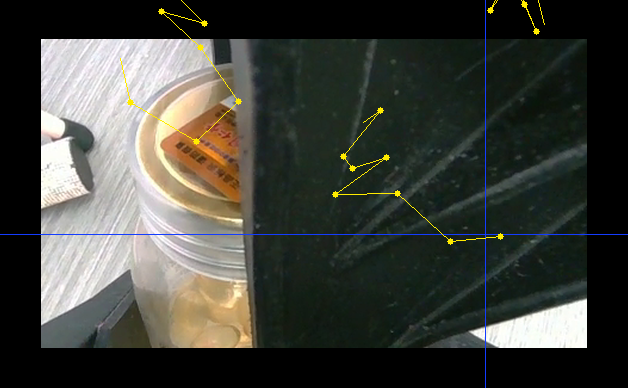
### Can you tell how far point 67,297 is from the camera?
307 mm

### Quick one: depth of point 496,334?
296 mm

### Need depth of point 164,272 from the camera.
93 mm

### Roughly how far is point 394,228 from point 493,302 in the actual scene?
20 mm

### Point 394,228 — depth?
62 mm

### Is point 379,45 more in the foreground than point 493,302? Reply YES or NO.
YES

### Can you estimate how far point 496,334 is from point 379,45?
281 mm

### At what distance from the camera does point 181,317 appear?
94 mm

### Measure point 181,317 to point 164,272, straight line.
9 mm

